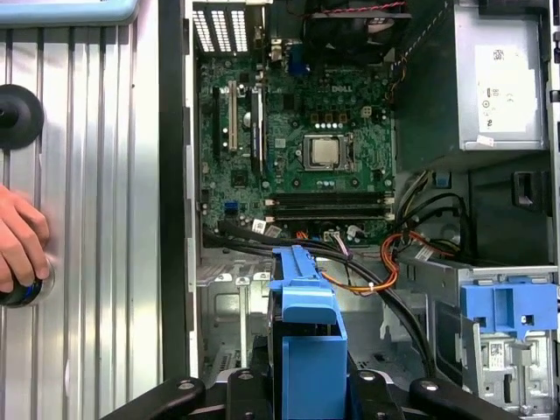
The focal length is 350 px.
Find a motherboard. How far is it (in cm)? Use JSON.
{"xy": [296, 146], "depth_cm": 43.9}
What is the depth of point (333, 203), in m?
0.431
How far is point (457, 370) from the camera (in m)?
0.300
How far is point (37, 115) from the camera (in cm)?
44.0
